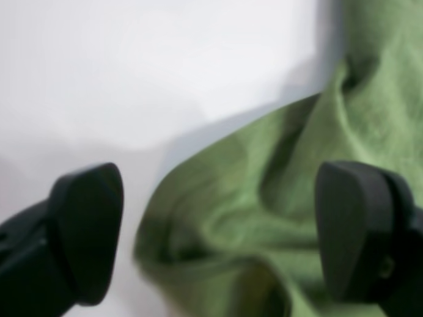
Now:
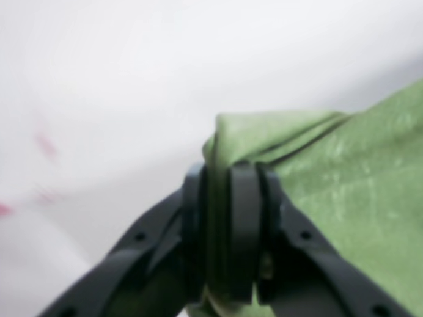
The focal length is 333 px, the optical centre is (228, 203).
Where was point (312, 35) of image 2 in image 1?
out of view
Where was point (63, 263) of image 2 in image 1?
[53, 35]
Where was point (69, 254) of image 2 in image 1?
[67, 27]
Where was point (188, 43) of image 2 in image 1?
out of view
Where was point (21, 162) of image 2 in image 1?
out of view
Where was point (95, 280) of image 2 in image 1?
on the gripper
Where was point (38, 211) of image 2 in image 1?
out of view
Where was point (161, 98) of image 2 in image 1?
out of view
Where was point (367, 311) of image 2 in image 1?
on the gripper
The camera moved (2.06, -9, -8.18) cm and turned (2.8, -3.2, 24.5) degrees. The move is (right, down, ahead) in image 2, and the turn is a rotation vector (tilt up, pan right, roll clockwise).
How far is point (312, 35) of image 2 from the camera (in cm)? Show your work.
In image 1: out of view, so can't triangulate
Depth ≈ 28.0 cm
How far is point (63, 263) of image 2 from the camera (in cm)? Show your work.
In image 1: (53, 35)
Lens distortion: small
With the camera's turn undone = (53, 35) rotated by (-2.8, 3.2, -24.5) degrees = (31, 138)
Shift in y = 138 − 263 = -125 px
Pixels from centre = 138 − 203 = -65 px
Depth = (focal length × move down − pixels from centre × move ahead) / shift = (333 × (-9) − (-65) × (-8.18)) / (-125) = (-2997 − 531.7) / (-125) = -3528.7 / (-125) = 28.2 cm
